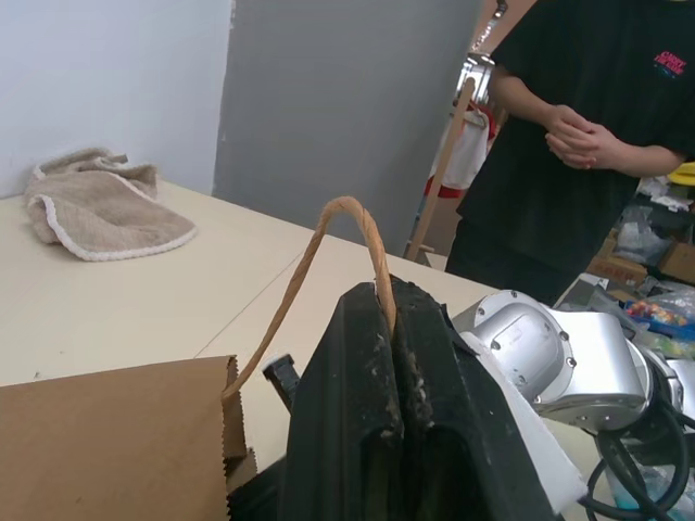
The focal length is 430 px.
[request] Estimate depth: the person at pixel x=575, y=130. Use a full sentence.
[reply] In this image, the depth of the person at pixel x=575, y=130 is roughly 804 mm.
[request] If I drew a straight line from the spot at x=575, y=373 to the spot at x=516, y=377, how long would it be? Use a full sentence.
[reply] As the crow flies, the spot at x=575, y=373 to the spot at x=516, y=377 is 46 mm.
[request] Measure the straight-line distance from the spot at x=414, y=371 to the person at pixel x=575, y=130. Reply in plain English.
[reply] Straight-line distance, the spot at x=414, y=371 to the person at pixel x=575, y=130: 893 mm.
